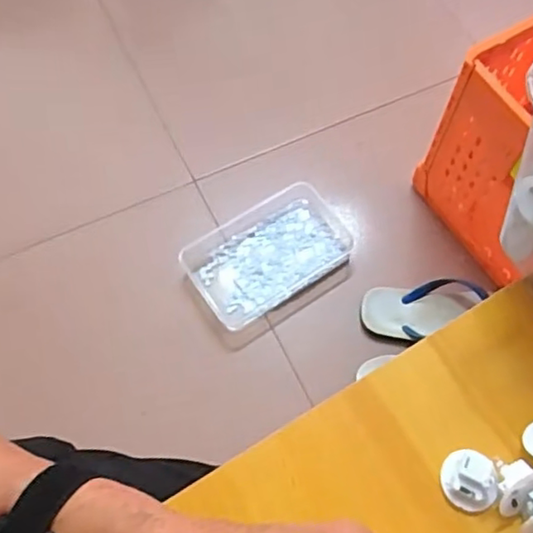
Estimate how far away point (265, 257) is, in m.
0.92
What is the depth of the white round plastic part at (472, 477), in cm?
34.6
